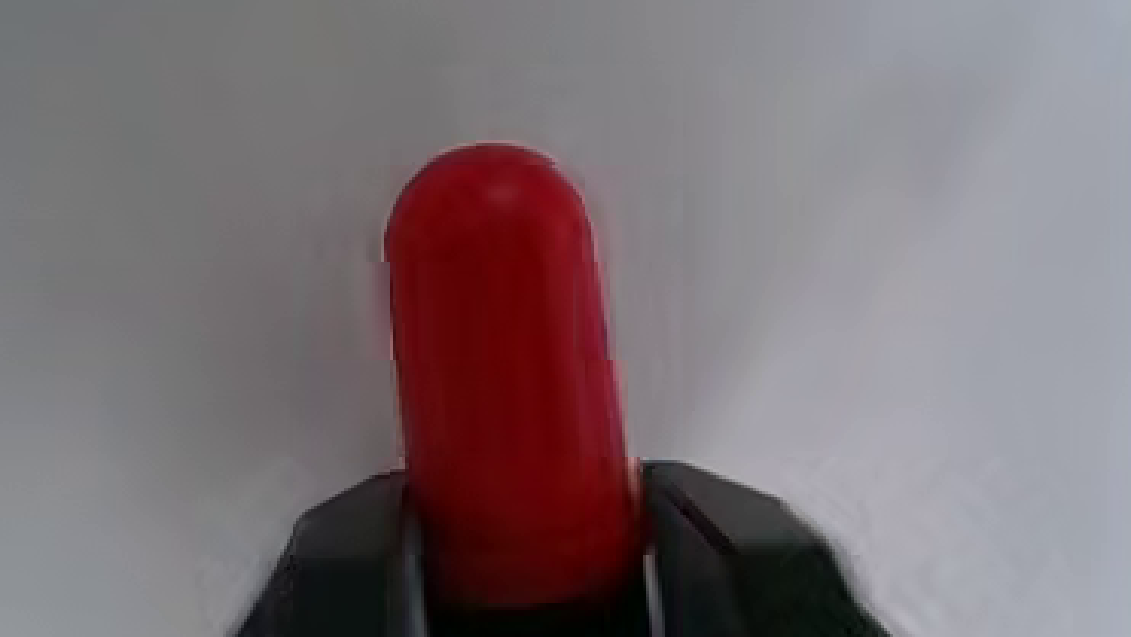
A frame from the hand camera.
How wide do my fingers need to spread to hold the red-capped marker in mm? Number only.
16
How far does the camera sit from the red-capped marker in mm? Number only.
87
What's the end-to-end length of the red-capped marker in mm? Number only.
33
